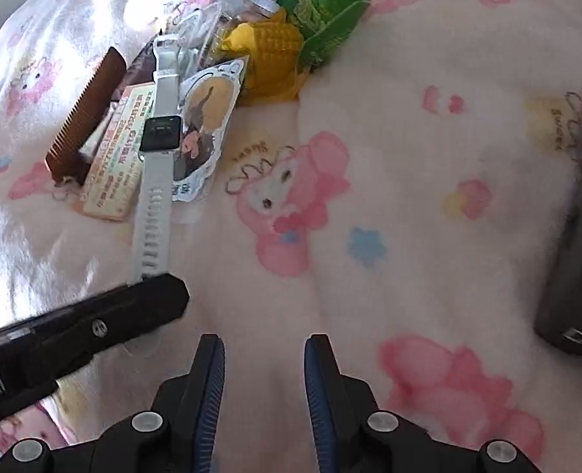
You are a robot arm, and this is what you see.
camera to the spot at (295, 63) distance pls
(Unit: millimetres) Roughly 246 millimetres
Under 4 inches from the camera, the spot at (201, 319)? No
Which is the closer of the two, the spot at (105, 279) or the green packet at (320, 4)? The spot at (105, 279)
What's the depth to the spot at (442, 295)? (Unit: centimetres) Roughly 15.9 centimetres
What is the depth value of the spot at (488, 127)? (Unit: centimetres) Roughly 18.7 centimetres
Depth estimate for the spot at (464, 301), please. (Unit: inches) Roughly 6.1 inches
